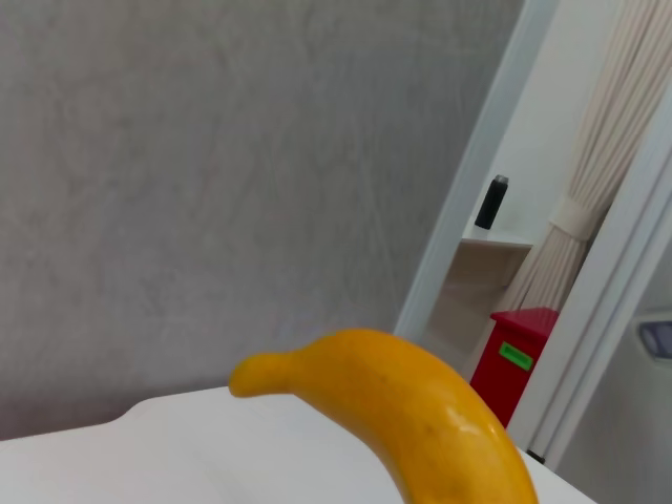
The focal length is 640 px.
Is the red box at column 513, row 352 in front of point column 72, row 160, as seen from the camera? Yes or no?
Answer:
No
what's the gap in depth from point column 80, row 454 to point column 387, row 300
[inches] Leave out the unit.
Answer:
16.0
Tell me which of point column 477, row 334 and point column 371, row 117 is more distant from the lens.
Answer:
point column 477, row 334
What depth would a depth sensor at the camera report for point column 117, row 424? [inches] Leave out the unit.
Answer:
20.3
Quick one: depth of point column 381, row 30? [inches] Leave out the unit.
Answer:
24.7
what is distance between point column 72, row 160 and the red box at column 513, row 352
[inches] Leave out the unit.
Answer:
85.3
